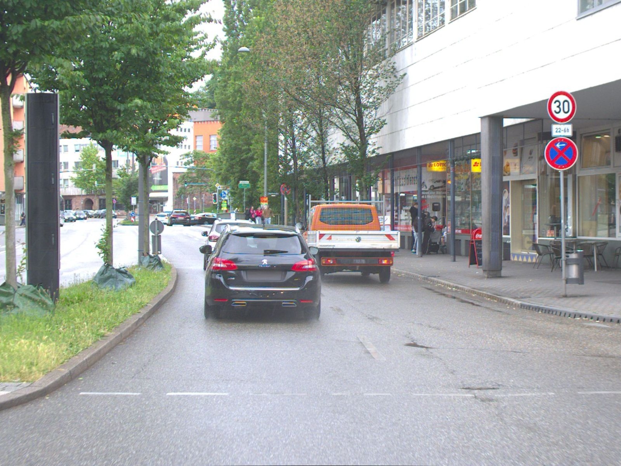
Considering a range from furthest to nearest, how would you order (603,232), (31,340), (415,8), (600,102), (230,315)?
(415,8) > (603,232) > (600,102) > (230,315) > (31,340)

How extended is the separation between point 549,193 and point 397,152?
1294 cm

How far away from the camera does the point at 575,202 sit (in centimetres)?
4155

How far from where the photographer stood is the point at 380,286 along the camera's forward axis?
104ft

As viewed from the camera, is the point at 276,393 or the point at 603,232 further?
the point at 603,232

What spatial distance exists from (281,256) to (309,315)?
1223 millimetres

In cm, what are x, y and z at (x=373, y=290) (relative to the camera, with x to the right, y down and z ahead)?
(142, 129, 2987)

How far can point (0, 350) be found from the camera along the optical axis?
1285 centimetres

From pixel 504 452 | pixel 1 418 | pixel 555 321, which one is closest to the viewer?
pixel 504 452

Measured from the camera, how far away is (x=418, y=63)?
4664 centimetres

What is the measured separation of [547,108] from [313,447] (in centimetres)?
2059

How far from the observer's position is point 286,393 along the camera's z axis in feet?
40.0

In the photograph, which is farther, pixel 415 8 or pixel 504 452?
pixel 415 8

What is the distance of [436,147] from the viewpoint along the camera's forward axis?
145 feet

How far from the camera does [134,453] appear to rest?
8.76m

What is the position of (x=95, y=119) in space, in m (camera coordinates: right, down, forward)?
(-3.87, -2.03, 23.93)

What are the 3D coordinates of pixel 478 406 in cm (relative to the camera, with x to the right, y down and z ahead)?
(143, 147, 1130)

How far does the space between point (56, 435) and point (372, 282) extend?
21859 millimetres

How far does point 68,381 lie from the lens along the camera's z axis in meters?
12.0

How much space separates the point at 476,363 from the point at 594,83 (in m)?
11.7

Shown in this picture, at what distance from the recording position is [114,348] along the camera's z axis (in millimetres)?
14969

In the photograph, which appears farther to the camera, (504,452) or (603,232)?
(603,232)

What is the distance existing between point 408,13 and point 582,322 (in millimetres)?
29036
